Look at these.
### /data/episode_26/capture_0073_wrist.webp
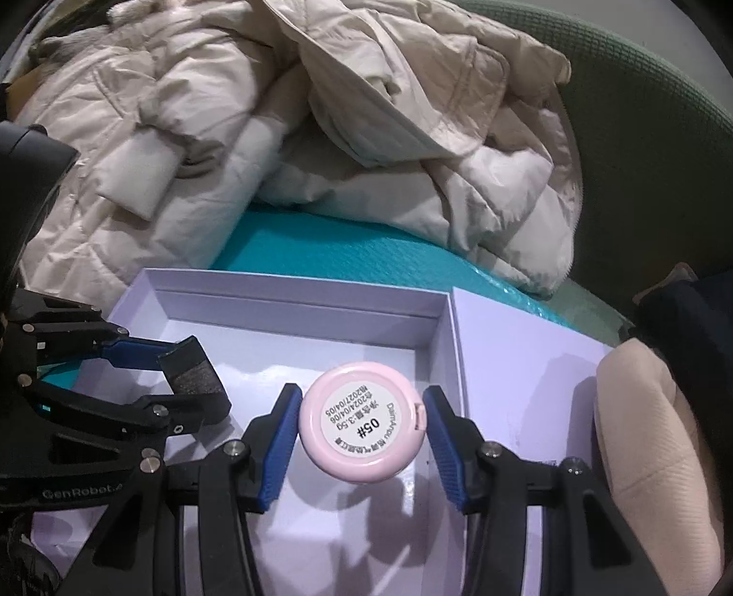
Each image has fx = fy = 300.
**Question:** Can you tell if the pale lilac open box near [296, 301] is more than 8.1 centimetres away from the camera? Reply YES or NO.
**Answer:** YES

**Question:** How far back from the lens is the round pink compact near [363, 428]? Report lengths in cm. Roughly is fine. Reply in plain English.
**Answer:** 10 centimetres from the camera.

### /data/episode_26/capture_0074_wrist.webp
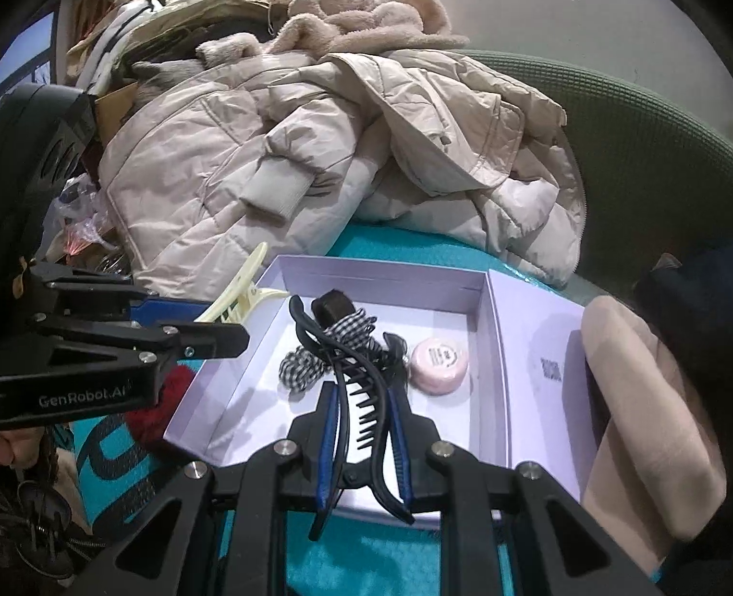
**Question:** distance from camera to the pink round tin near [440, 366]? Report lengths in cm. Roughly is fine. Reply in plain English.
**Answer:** The pink round tin near [440, 366] sits about 24 centimetres away.

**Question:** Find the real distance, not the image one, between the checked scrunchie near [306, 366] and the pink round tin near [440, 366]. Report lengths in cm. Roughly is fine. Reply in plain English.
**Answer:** The distance is about 11 centimetres.

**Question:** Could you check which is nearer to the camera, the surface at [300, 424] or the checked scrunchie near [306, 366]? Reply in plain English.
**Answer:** the surface at [300, 424]

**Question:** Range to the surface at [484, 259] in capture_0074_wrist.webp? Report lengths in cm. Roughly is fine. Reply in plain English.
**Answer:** About 34 centimetres.

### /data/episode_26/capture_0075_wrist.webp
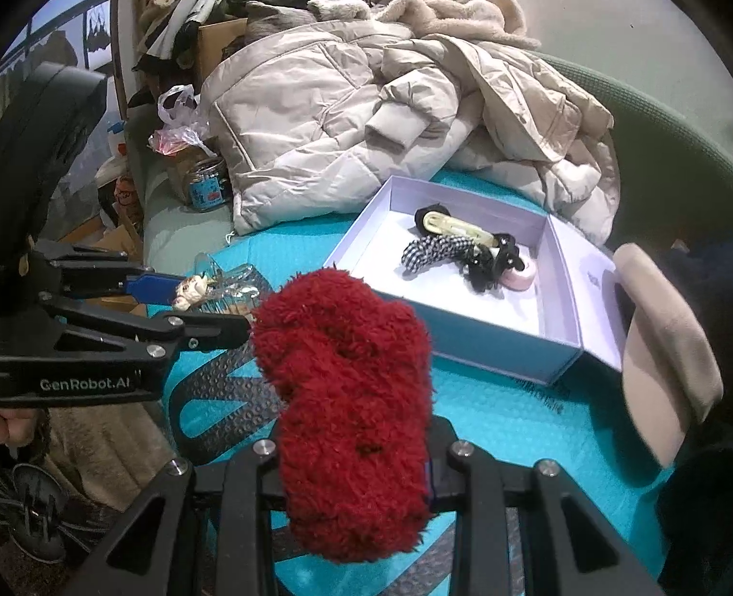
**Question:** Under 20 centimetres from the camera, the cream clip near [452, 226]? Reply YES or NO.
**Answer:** NO

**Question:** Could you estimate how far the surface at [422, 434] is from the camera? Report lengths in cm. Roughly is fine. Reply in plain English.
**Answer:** 8 centimetres or so.

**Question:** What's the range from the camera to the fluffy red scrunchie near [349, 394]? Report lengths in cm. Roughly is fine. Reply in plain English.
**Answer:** Estimated at 8 centimetres.

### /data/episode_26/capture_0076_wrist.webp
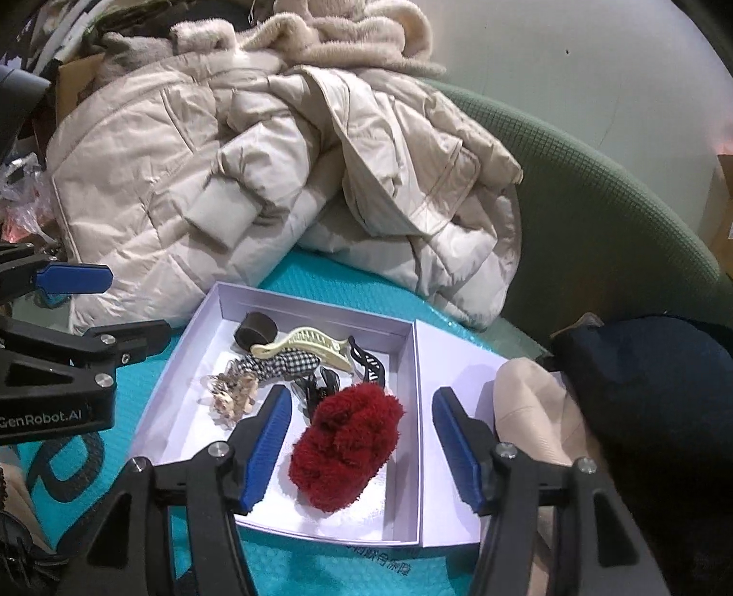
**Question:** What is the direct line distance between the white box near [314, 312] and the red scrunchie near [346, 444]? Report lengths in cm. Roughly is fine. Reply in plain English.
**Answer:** Best guess: 16 centimetres.

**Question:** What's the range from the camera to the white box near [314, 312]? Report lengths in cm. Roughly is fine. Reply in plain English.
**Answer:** The depth is 32 centimetres.

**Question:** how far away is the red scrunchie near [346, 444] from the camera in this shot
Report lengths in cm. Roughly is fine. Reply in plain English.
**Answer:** Depth: 19 centimetres.

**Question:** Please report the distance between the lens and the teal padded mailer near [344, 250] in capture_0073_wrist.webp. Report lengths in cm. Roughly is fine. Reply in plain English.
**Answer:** That's 24 centimetres.

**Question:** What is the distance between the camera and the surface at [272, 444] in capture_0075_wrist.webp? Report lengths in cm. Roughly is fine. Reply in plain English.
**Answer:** 8 centimetres, roughly.

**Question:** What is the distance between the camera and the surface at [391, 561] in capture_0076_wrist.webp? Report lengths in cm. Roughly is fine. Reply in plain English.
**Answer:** About 18 centimetres.

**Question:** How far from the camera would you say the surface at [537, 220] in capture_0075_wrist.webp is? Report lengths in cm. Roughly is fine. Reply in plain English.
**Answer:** About 34 centimetres.

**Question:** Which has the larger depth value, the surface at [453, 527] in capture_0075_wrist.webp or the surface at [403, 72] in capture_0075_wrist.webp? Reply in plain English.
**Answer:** The surface at [403, 72] in capture_0075_wrist.webp, it's more distant.

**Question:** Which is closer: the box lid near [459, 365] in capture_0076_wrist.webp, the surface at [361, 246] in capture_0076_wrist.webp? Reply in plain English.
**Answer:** Looks like the box lid near [459, 365] in capture_0076_wrist.webp.

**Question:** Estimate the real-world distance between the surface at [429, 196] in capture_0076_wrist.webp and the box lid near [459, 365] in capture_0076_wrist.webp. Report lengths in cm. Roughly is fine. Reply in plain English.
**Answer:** Straight line: 26 centimetres.

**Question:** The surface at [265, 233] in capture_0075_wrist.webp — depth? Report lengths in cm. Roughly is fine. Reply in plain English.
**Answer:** I'd estimate 38 centimetres.

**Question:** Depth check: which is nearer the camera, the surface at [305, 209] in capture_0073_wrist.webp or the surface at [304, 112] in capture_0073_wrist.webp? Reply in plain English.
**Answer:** Pretty sure it's the surface at [304, 112] in capture_0073_wrist.webp.

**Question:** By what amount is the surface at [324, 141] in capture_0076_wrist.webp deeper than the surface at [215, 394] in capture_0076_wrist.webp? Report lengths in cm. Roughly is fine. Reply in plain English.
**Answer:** Close to 11 centimetres.

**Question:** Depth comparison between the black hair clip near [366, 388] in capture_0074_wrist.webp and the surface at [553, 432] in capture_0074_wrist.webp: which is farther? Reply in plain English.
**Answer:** The surface at [553, 432] in capture_0074_wrist.webp is more distant.

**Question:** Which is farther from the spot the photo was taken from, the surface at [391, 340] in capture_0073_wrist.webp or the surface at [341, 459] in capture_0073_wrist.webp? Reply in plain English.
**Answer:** That would be the surface at [391, 340] in capture_0073_wrist.webp.

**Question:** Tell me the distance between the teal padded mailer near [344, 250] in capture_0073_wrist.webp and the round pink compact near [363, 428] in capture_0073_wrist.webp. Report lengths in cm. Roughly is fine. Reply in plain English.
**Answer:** They're about 17 centimetres apart.

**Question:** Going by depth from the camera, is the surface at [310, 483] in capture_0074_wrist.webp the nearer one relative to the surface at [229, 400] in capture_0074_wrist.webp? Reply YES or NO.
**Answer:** YES

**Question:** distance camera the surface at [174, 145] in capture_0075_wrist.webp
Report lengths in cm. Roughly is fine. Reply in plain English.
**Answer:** Maybe 39 centimetres.

